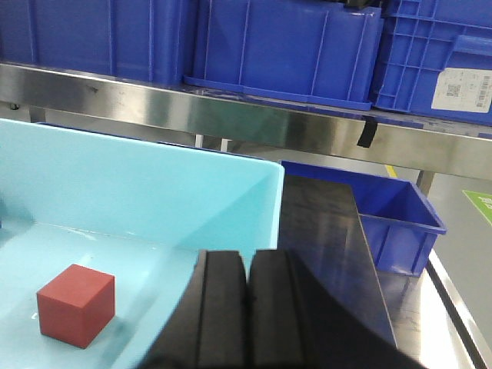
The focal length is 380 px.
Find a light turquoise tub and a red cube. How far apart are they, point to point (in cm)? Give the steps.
Light turquoise tub: at (230, 193), depth ≈ 33.9 cm
Red cube: at (77, 305), depth ≈ 23.5 cm
Gap across the image ≈ 11.0 cm
Depth gap = 33.9 − 23.5 = 10.4 cm
Total distance = √(gap across the image² + depth gap²) = √(11.0² + 10.4²) = 15.1 cm
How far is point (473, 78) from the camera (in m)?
0.694
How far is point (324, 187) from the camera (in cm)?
56.8
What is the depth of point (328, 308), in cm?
8.1
